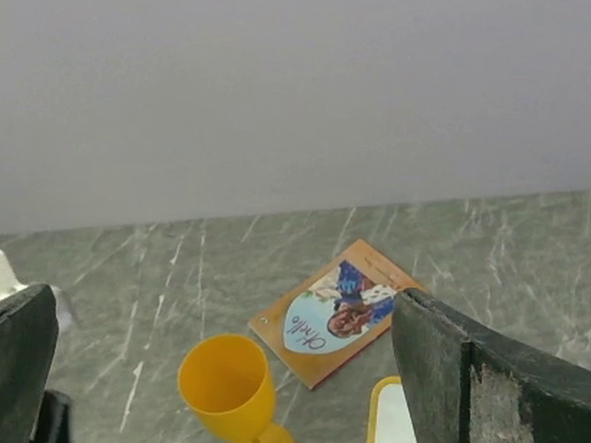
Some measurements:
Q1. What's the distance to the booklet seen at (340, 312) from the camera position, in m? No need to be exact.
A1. 0.73 m

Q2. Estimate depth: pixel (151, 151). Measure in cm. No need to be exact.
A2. 83 cm

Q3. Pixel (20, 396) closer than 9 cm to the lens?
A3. no

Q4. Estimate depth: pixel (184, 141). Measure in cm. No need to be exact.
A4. 81 cm

